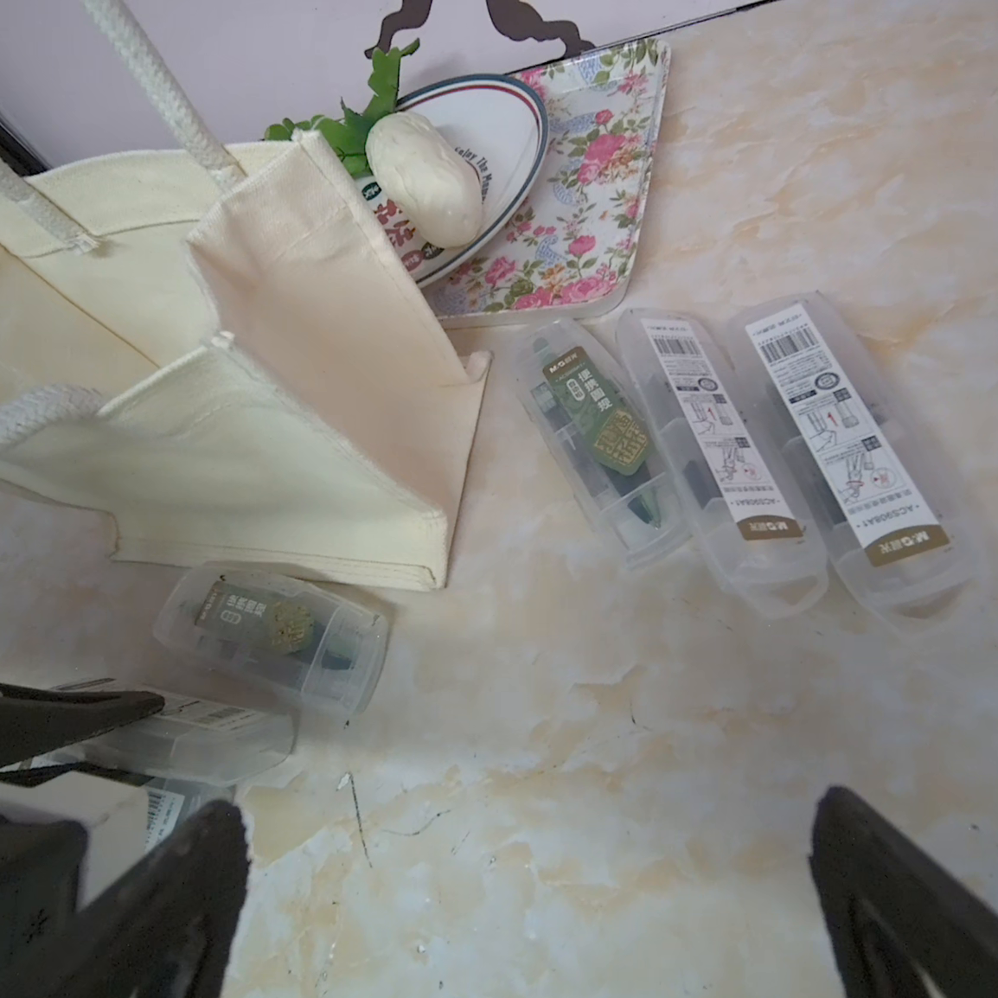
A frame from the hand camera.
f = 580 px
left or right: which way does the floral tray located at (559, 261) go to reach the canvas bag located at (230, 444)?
Left.
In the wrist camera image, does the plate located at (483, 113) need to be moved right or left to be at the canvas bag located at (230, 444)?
Left.
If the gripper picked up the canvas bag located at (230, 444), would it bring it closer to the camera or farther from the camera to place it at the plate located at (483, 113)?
Farther.
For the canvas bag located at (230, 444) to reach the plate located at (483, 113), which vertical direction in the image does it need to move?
Up.
